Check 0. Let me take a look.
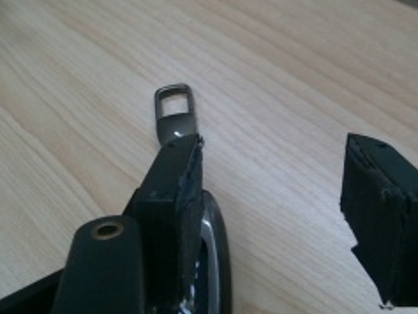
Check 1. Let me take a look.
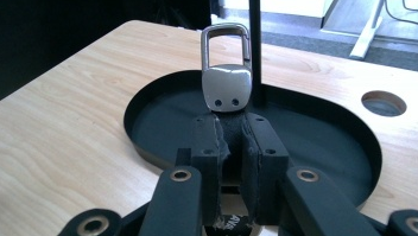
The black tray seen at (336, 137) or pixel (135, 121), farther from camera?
pixel (135, 121)
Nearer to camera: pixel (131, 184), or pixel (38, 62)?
pixel (131, 184)
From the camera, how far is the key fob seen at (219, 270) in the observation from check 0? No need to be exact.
~0.16 metres
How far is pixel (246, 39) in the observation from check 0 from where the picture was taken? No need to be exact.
~0.23 metres
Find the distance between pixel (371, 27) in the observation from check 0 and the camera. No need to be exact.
~0.22 metres
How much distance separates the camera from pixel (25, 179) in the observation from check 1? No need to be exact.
~0.31 metres
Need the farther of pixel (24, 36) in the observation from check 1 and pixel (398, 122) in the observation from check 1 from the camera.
pixel (24, 36) in the observation from check 1
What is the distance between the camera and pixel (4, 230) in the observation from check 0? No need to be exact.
~0.20 metres
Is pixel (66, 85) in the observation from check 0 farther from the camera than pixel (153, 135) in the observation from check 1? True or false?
false
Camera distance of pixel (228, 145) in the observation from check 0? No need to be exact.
~0.20 metres
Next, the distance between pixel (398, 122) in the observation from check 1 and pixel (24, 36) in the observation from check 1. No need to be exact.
~1.28 metres
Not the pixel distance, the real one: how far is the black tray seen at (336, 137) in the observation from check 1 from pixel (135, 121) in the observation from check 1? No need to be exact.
~0.25 metres
